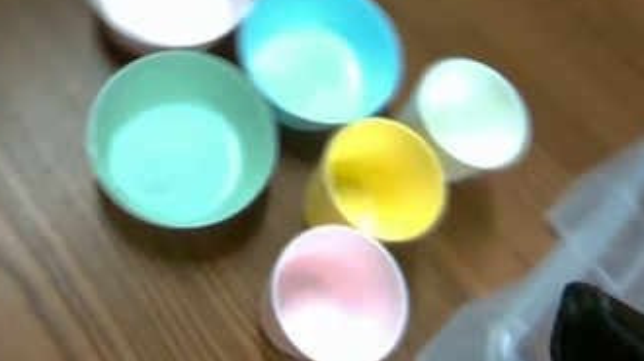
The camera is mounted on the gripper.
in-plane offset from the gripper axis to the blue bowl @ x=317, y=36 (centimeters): right 4.9, down 11.4
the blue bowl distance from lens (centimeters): 51.0
